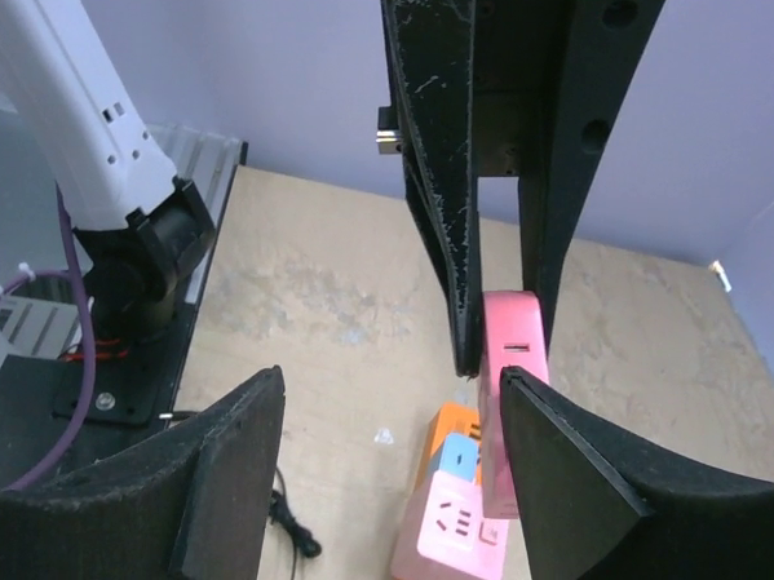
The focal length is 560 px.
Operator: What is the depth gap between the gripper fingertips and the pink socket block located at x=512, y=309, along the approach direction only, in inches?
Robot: About 1.0 in.
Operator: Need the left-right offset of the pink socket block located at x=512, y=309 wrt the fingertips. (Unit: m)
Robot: Right: 0.036 m.
